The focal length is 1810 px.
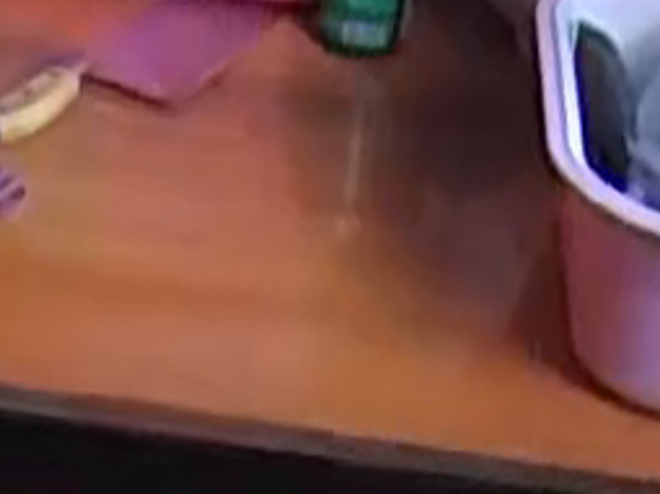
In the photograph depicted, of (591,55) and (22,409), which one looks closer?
(22,409)

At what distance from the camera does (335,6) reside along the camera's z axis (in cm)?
112.1

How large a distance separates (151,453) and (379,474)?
0.100 m

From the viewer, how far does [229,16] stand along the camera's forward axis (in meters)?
1.151

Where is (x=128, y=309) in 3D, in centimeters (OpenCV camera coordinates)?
(-9.6, 2.9, 85.7)

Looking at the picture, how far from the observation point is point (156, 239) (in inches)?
34.90

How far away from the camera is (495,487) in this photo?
2.594 ft

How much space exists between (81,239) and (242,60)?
27.0cm

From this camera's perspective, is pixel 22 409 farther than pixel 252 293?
No

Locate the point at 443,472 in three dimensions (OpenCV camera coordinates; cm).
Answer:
(5.0, 9.8, 79.3)

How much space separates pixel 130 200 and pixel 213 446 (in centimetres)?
17.5

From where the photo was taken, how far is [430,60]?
1.181 m

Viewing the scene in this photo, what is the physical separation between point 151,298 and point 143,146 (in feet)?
0.384

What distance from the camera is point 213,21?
1.136m

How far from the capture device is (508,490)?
789mm

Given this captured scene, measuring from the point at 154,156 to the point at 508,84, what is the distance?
35.6cm

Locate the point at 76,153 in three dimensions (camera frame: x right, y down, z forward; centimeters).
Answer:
(-13.2, -4.8, 94.1)

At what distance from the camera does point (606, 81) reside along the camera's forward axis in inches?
37.99

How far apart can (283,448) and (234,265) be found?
0.121 metres

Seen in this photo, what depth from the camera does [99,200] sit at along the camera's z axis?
90.8 centimetres
